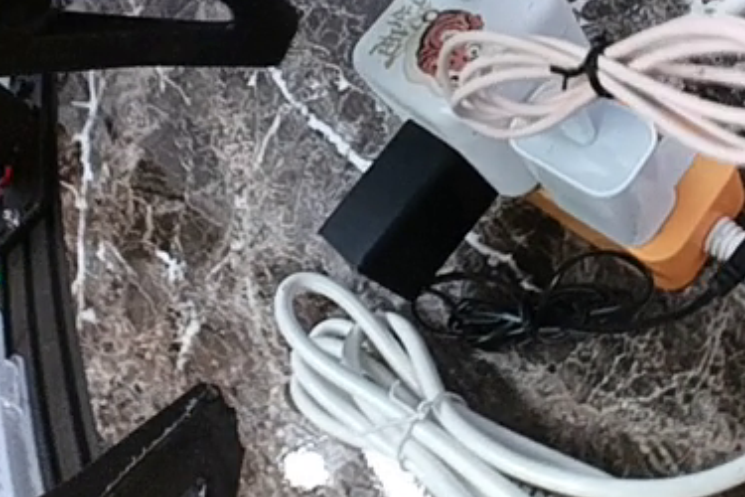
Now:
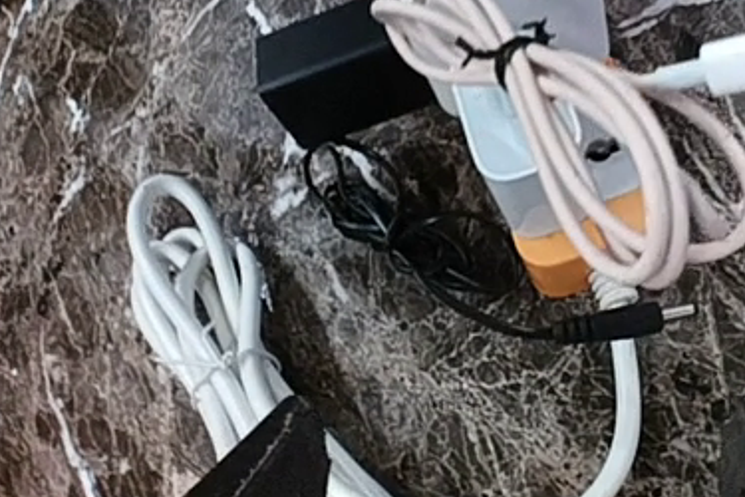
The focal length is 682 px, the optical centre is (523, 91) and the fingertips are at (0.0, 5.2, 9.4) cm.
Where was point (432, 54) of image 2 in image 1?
[511, 118]
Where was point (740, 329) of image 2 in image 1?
out of view
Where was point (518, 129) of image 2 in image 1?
[596, 151]
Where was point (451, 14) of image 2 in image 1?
[523, 65]
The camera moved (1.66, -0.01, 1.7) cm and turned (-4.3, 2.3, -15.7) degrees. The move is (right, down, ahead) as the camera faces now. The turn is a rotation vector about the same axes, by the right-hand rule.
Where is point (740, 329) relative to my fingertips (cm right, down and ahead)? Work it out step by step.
In image 1: out of view, so can't triangulate
Estimated depth ≈ 19.9 cm
Right of the camera ≈ 6.8 cm
Down from the camera ≈ 7.5 cm
From the fingertips = (right, down, depth) - fingertips = (6.8, 7.5, 19.9) - (0.0, 5.2, 9.4) = (6.8, 2.3, 10.5) cm
Between the fingers? no
